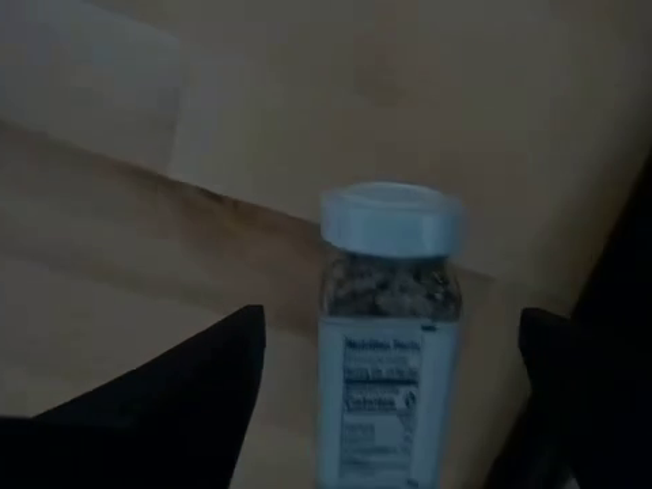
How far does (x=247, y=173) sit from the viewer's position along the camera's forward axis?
6.31 inches

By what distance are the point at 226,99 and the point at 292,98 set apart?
2.2 cm

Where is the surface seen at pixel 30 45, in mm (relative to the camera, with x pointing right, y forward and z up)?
(-95, 150, 64)

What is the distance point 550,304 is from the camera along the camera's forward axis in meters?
0.17

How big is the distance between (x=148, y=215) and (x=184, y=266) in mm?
23

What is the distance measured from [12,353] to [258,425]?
10.4 cm

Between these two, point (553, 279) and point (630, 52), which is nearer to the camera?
point (630, 52)

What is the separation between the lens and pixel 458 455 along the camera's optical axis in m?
0.20

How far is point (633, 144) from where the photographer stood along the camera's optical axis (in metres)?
0.15

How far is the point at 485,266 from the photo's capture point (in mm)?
168

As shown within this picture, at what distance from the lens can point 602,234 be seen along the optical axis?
0.530ft

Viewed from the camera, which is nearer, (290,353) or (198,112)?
(198,112)

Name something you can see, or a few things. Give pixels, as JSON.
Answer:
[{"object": "white-lidded jar", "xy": [386, 338]}]

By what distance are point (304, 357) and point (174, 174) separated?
0.287 ft

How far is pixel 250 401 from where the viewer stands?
96 millimetres

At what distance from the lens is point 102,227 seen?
6.66 inches

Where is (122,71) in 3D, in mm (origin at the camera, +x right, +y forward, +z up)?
(-67, 151, 57)

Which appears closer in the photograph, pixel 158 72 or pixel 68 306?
pixel 158 72
